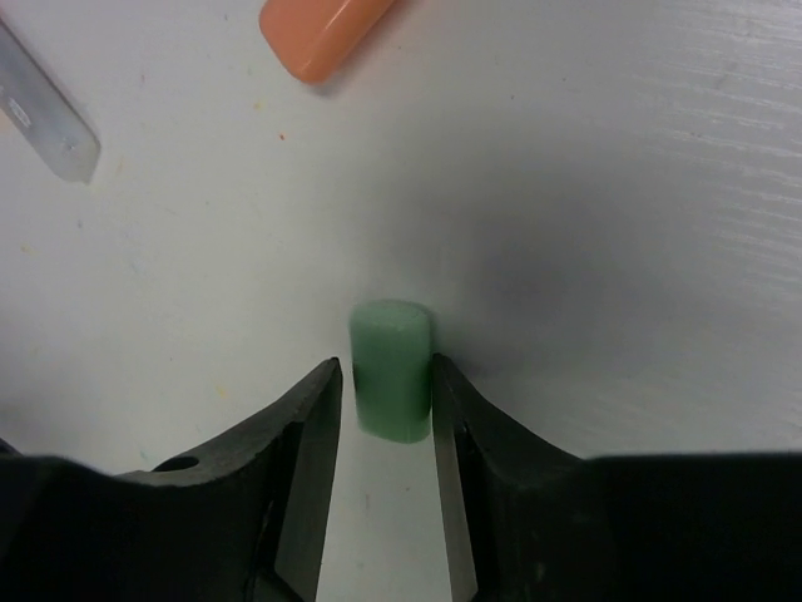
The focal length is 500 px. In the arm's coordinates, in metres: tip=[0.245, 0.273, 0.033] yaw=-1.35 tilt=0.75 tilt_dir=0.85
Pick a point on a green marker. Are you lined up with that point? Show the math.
Green marker: pixel (391, 331)
Spot straight below the gripper: (386, 368)
Offset right in the picture ≈ 0.002 m
Offset up in the picture ≈ 0.012 m
Picture right, in the arm's axes = (cos(yaw), sin(yaw)) = (cos(-1.35), sin(-1.35)) = (0.219, -0.976)
Picture up, in the arm's axes = (-sin(yaw), cos(yaw)) = (0.976, 0.219)
Move = offset right · picture right + offset up · picture up = 0.002 · (0.219, -0.976) + 0.012 · (0.976, 0.219) = (0.012, 0.001) m
Target = tip + move = (0.245, 0.273) + (0.012, 0.001) = (0.257, 0.274) m
Length of the move = √(0.012² + 0.001²) = 0.012 m
Lined up (within 0.02 m)? 0.012 < 0.02, so yes
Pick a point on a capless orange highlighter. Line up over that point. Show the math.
Capless orange highlighter: pixel (310, 34)
Spot straight below the gripper: (386, 368)
Offset right in the picture ≈ -0.013 m
Offset up in the picture ≈ 0.090 m
Picture right, in the arm's axes = (cos(yaw), sin(yaw)) = (cos(-1.35), sin(-1.35)) = (0.219, -0.976)
Picture up, in the arm's axes = (-sin(yaw), cos(yaw)) = (0.976, 0.219)
Move = offset right · picture right + offset up · picture up = -0.013 · (0.219, -0.976) + 0.090 · (0.976, 0.219) = (0.085, 0.032) m
Target = tip + move = (0.245, 0.273) + (0.085, 0.032) = (0.330, 0.305) m
Length of the move = √(0.085² + 0.032²) = 0.091 m
Lined up before the move (within 0.02 m)? 0.091 ≥ 0.02, so no
